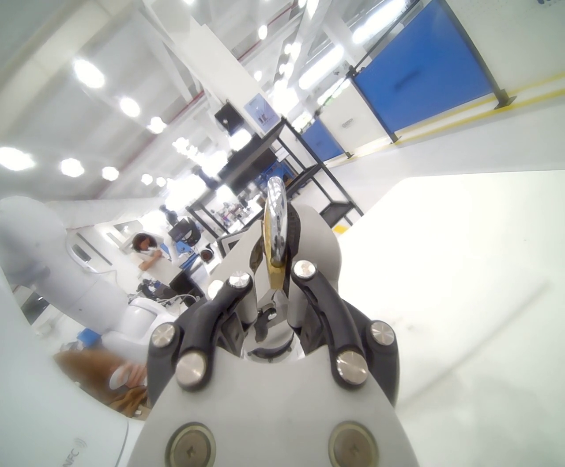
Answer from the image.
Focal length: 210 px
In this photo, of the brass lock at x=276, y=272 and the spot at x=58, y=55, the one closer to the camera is the brass lock at x=276, y=272.
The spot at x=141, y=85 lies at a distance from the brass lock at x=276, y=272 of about 4.60 m.
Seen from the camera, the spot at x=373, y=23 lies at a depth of 3.71 m.
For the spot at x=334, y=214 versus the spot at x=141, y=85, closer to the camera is the spot at x=334, y=214.
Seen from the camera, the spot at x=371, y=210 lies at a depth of 0.68 m.
